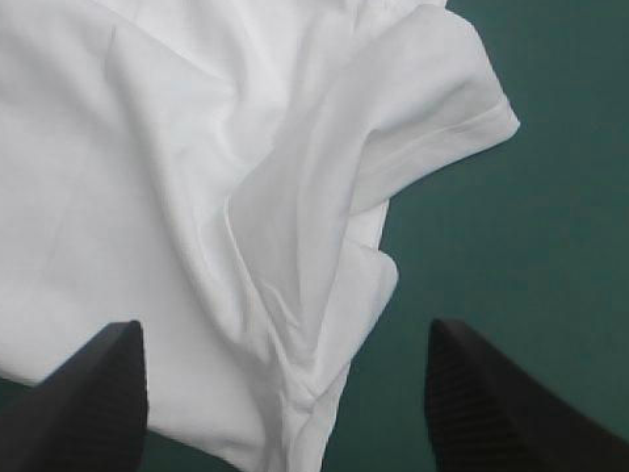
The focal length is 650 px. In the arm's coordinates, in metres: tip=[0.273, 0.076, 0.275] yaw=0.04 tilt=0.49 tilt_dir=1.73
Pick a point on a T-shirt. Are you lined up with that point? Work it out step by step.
T-shirt: pixel (158, 118)
Where the gripper would land: (297, 319)
Error right in the image: about -0.067 m
Error up in the image: about 0.090 m
Image right, in the arm's axes = (cos(yaw), sin(yaw)) = (cos(0.04), sin(0.04)) = (0.999, 0.040)
Image up, in the arm's axes = (-sin(yaw), cos(yaw)) = (-0.040, 0.999)
Move = error right * image right + error up * image up = -0.067 * (0.999, 0.040) + 0.090 * (-0.040, 0.999) = (-0.071, 0.087) m
New position = tip + move = (0.273, 0.076) + (-0.071, 0.087) = (0.202, 0.163) m
Length of the move = sqrt((-0.071)^2 + 0.087^2) = 0.112 m
Lined up (within 0.02 m)? 0.112 >= 0.02, so no
